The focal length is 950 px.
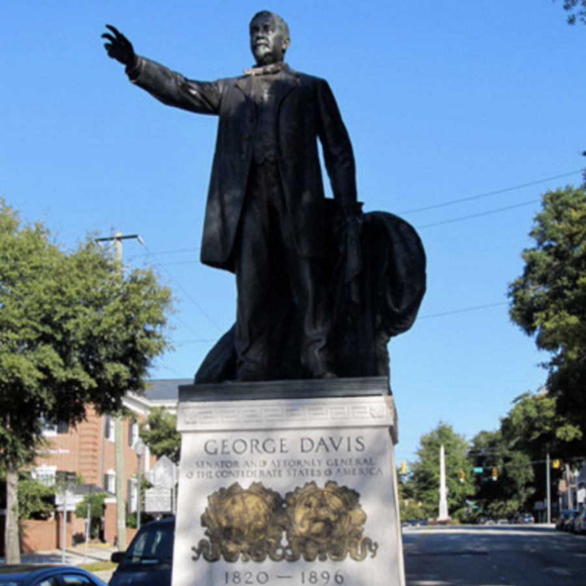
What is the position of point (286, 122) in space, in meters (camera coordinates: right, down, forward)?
(-0.04, -1.02, 5.70)

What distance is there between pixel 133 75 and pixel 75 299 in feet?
63.3

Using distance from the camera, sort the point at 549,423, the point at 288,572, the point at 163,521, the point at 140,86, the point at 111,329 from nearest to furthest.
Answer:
1. the point at 288,572
2. the point at 140,86
3. the point at 163,521
4. the point at 111,329
5. the point at 549,423

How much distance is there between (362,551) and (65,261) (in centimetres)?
2079

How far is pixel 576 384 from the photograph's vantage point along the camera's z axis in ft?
123

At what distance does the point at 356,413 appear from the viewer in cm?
510

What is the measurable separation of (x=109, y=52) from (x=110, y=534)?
4235cm

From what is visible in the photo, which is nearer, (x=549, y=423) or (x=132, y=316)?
(x=132, y=316)

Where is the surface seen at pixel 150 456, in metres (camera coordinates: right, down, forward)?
(-9.61, 10.96, 63.97)

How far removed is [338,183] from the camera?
19.4 ft

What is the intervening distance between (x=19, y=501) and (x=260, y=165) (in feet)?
109

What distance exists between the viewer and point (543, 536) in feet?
150

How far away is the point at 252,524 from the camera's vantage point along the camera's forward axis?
4.95 m

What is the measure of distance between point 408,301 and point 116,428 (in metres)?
26.3

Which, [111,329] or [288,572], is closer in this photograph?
[288,572]

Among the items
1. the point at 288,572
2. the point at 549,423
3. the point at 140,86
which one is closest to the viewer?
the point at 288,572

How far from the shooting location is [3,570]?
8.98 metres

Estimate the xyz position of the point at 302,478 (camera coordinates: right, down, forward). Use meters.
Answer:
(0.05, 0.98, 5.02)

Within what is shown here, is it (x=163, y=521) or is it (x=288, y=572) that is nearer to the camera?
(x=288, y=572)

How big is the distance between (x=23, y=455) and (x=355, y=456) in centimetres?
2213

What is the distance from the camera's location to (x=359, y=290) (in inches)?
226

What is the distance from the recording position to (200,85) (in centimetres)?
590

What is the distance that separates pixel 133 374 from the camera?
86.5 ft
